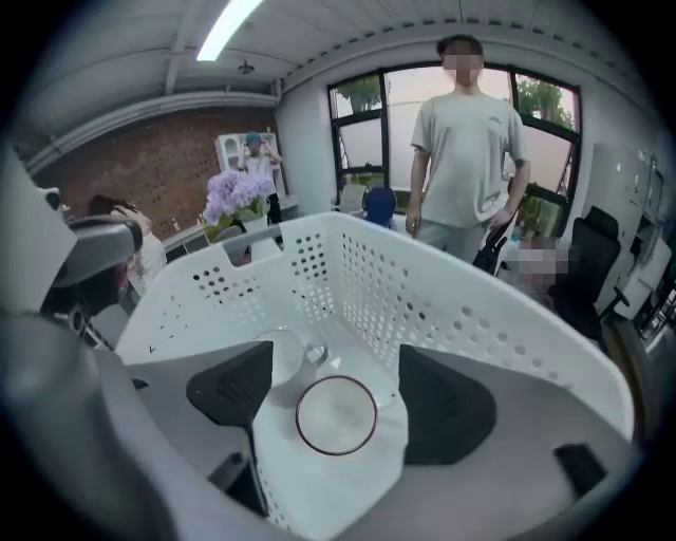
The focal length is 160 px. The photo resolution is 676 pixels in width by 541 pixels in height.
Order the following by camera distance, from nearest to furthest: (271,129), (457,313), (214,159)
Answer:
1. (457,313)
2. (214,159)
3. (271,129)

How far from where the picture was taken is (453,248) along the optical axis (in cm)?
70.6

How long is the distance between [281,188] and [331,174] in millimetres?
971

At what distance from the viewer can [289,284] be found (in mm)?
246

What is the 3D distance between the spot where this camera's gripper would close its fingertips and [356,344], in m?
0.195

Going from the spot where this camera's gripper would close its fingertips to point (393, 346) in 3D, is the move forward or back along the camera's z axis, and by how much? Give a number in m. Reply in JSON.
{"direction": "forward", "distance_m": 0.086}

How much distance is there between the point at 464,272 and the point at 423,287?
0.133 feet

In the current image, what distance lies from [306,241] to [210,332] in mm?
205

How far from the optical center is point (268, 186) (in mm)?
263

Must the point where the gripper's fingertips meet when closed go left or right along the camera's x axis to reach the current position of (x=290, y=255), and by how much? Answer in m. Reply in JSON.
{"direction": "left", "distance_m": 0.063}

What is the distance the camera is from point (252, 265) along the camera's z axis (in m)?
0.207

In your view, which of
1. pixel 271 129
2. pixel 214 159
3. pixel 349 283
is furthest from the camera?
pixel 271 129

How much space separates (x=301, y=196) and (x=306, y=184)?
0.274m

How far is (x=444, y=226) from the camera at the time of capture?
2.207 feet

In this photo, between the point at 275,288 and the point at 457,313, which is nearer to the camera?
the point at 457,313

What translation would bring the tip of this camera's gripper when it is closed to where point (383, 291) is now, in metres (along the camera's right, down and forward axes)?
(0.059, -0.027, 0.072)

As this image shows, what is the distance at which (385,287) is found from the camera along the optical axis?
0.574ft

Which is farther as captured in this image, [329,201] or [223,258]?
[329,201]

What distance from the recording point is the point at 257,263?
208 millimetres

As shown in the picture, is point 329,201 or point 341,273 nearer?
point 341,273

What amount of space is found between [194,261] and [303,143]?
120.30 inches

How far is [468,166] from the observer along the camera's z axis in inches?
18.81

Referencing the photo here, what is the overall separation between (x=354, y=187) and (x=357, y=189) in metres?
0.081

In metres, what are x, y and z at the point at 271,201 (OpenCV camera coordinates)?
(-0.880, -0.888, 1.940)

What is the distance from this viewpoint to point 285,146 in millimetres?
2504

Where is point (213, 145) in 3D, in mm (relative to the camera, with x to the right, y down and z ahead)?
(-1925, -1904, 1721)

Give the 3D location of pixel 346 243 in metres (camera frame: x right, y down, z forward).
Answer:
(0.012, -0.035, 0.223)
